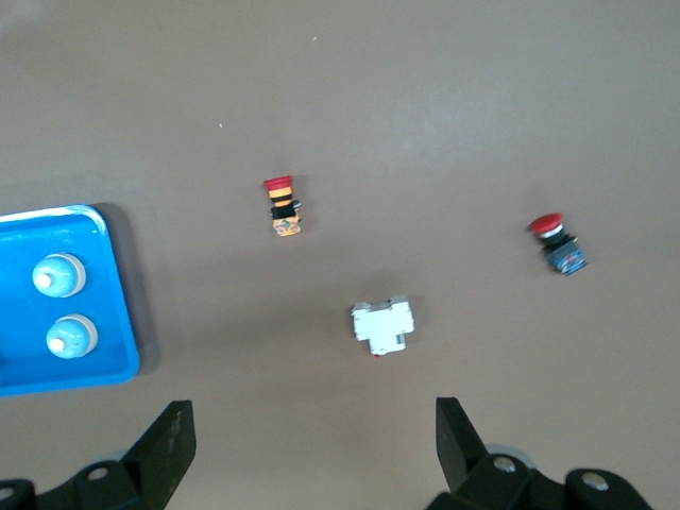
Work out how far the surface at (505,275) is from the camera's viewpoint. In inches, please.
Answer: It's roughly 22.3 inches from the lens.
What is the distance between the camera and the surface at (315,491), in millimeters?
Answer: It's roughly 647 millimeters from the lens.
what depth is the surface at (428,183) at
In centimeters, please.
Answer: Estimated at 55.1 centimeters.
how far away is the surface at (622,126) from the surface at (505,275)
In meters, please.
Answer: The distance is about 0.239 meters.
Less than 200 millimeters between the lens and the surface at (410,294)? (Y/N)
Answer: N.
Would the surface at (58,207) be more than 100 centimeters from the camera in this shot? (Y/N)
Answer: N.
